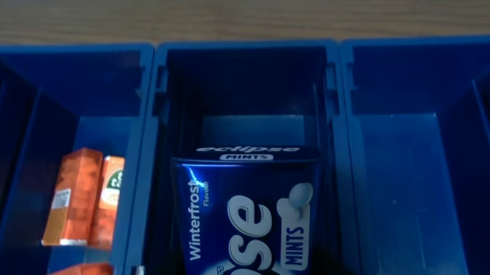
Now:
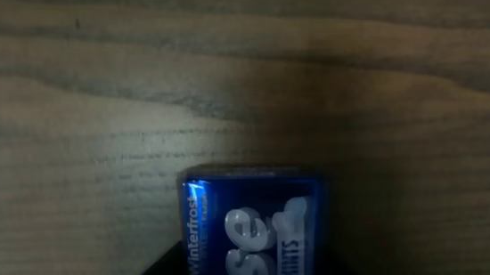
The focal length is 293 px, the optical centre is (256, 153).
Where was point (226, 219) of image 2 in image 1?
moved
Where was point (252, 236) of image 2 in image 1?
moved
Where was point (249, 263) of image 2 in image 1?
moved
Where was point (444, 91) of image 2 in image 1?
out of view
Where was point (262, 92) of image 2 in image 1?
out of view
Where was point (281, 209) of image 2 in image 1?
moved
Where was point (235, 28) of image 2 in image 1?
out of view
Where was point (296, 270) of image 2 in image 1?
on the gripper
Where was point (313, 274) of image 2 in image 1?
on the gripper
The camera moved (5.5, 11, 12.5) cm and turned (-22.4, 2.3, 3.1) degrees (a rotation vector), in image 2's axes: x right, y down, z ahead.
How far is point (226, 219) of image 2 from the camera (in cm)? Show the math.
Same point in image 1: it moved, so can't triangulate
Depth by eye ≈ 7.1 cm
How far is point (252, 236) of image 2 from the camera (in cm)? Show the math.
Same point in image 1: it moved, so can't triangulate
Depth by eye ≈ 7.1 cm
